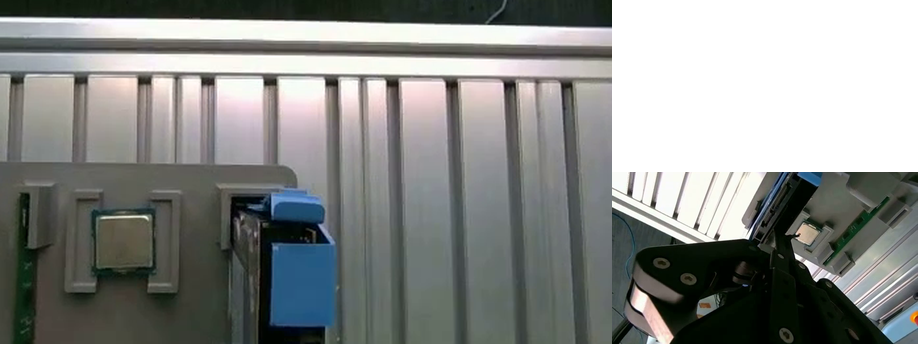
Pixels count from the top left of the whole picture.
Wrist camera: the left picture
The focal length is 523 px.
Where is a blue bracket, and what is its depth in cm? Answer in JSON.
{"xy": [298, 274], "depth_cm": 16.5}
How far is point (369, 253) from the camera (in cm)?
32.6
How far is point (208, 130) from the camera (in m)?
0.328
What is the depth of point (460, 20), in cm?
119.2
